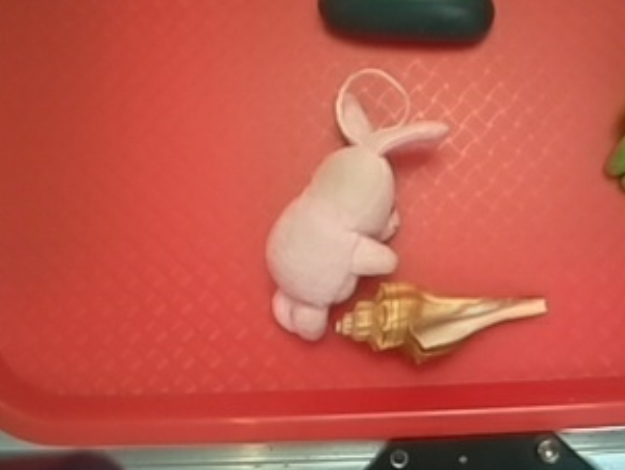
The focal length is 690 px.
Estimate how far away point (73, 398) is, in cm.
28.2
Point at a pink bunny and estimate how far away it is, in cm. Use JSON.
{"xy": [333, 229], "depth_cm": 25.7}
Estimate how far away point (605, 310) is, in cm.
29.0
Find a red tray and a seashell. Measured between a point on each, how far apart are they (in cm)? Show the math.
Red tray: at (98, 348), depth ≈ 28.5 cm
Seashell: at (424, 319), depth ≈ 26.4 cm
Offset in the image plane ≈ 13.8 cm
Depth offset = 28.5 - 26.4 = 2.1 cm
Straight-line distance = sqrt(offset in the image plane^2 + depth offset^2) = sqrt(13.8^2 + 2.1^2) = 14.0 cm
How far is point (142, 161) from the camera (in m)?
0.290
